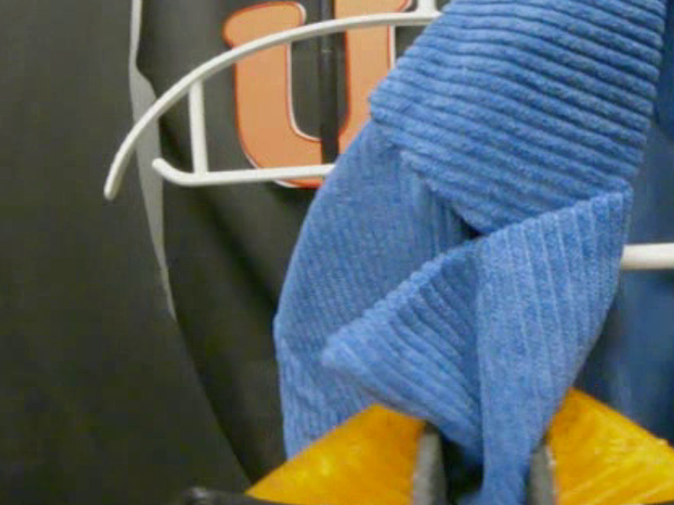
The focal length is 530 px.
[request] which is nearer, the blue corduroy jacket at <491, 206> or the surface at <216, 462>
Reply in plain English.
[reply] From the camera's viewpoint, the closer of the blue corduroy jacket at <491, 206> and the surface at <216, 462> is the blue corduroy jacket at <491, 206>.
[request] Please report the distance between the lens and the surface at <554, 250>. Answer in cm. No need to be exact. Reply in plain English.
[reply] The depth at the surface at <554, 250> is 9cm.
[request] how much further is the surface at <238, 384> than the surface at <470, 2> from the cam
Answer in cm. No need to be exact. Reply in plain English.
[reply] With the surface at <470, 2> set to zero depth, the surface at <238, 384> sits at 83cm.
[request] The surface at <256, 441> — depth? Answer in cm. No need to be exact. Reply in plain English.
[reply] The photo places the surface at <256, 441> at a depth of 96cm.
